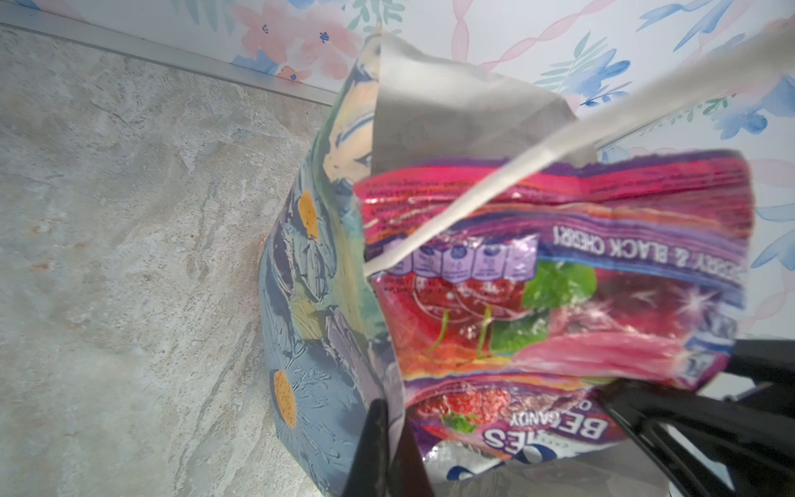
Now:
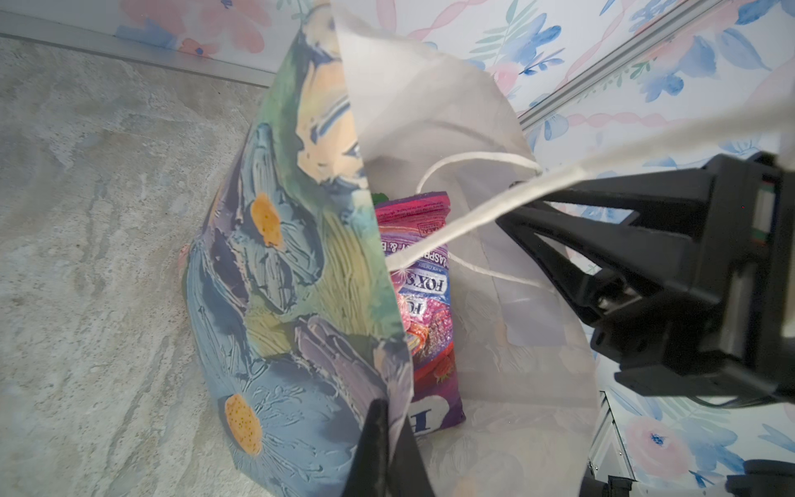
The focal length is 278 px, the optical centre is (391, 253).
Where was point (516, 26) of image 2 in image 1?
[583, 60]
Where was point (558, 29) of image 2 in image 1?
[627, 63]
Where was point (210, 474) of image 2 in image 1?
[273, 453]
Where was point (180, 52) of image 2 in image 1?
[278, 77]
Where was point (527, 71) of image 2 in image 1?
[589, 102]
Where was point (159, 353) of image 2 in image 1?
[243, 337]
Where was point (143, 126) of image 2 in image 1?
[247, 139]
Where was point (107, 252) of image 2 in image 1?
[212, 243]
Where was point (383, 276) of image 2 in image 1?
moved
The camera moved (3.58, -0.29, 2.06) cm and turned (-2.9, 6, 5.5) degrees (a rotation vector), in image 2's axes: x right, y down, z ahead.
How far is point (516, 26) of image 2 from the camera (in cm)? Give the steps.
Same point in image 1: (583, 60)
Lens distortion: small, but non-square pixels can throw off triangulation
Estimated depth ≈ 46.8 cm
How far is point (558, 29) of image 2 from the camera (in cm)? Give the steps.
Same point in image 1: (627, 63)
Lens distortion: small, but non-square pixels can throw off triangulation
Estimated depth ≈ 50.6 cm
